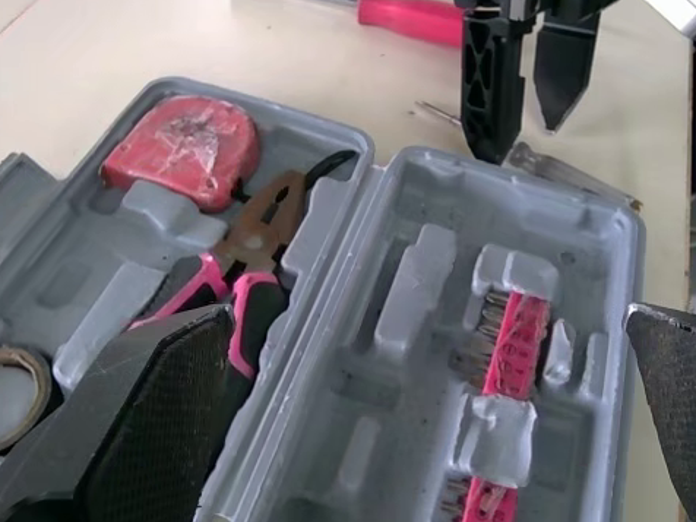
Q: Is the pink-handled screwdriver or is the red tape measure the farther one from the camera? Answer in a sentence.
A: Ranking the pink-handled screwdriver and the red tape measure by depth, the farther comes out as the pink-handled screwdriver.
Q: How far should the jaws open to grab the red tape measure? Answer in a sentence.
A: The red tape measure measures 61 millimetres across.
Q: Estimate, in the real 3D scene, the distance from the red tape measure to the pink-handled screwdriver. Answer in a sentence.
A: Measured point to point, the red tape measure and the pink-handled screwdriver are 164 millimetres apart.
